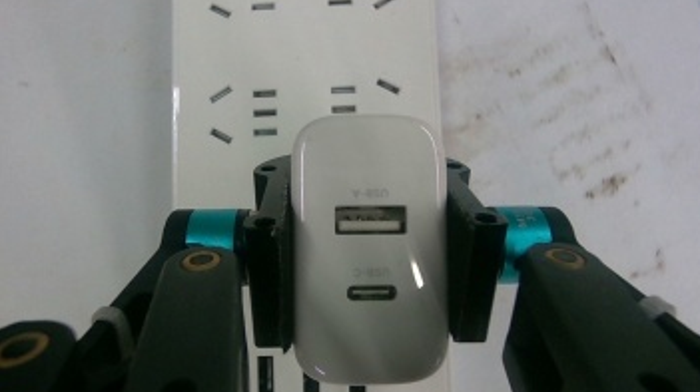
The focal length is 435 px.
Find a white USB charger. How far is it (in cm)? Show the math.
Location: (369, 249)
Edges: (368, 116), (371, 382)
Size in the image = √((371 - 368)² + (382 - 116)²) = 266 px
True size ≈ 5.8 cm
Depth = focal length × true size / size in the image = 435 × 5.8 / 266 = 9.5 cm
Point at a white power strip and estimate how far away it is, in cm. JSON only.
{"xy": [300, 57], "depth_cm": 13.9}
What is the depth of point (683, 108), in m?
0.16
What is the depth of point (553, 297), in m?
0.07
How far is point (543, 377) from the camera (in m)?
0.07
